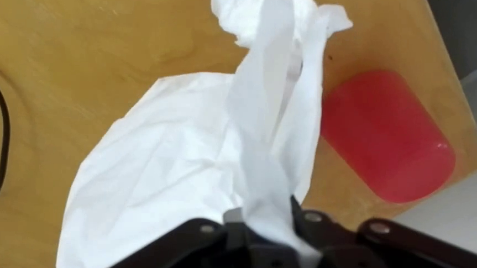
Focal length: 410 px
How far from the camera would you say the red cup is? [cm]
28.4 cm.

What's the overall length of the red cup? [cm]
10.3 cm.

